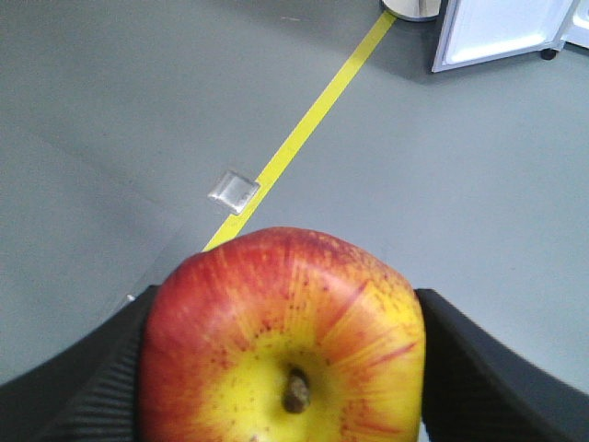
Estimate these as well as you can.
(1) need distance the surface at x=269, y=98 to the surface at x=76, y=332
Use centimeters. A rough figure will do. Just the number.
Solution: 86
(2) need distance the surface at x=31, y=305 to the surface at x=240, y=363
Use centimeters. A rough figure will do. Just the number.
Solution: 131
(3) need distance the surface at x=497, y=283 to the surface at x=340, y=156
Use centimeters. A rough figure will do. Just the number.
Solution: 53
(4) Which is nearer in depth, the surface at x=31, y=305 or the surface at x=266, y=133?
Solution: surface at x=31, y=305
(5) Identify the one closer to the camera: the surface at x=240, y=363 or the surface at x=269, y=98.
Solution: surface at x=240, y=363
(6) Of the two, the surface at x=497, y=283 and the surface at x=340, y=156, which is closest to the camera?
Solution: surface at x=497, y=283
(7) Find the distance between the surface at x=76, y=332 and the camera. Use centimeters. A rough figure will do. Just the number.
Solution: 115
